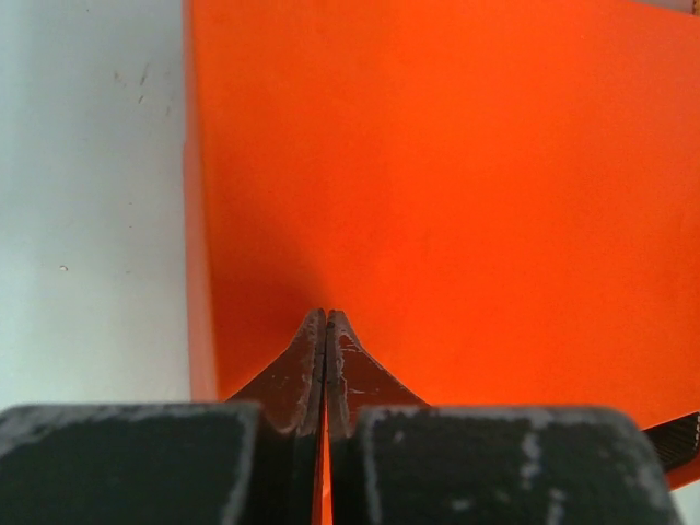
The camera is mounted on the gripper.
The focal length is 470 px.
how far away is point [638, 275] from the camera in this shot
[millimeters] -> It's about 216 mm away.
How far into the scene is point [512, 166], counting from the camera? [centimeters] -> Maybe 18 cm.
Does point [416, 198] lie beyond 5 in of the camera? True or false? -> true
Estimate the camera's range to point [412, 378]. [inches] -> Depth: 6 in.
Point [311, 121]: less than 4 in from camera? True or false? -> false
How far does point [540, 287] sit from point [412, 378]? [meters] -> Looks like 0.07 m.
